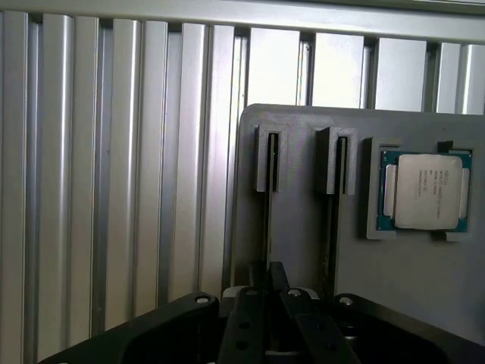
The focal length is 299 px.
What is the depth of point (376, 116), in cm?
17.6
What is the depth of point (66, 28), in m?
0.173
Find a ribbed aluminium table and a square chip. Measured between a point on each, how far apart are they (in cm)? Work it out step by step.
Ribbed aluminium table: pixel (114, 190), depth ≈ 17.8 cm
Square chip: pixel (428, 192), depth ≈ 16.5 cm
Difference in the image plane ≈ 18.0 cm
Depth difference = 17.8 - 16.5 = 1.3 cm
Distance = √(difference in the image plane² + depth difference²) = √(18.0² + 1.3²) = 18.0 cm
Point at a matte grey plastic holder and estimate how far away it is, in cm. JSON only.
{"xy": [424, 288], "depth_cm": 18.1}
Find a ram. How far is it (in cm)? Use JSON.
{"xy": [267, 220], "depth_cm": 16.7}
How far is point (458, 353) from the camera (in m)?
0.073
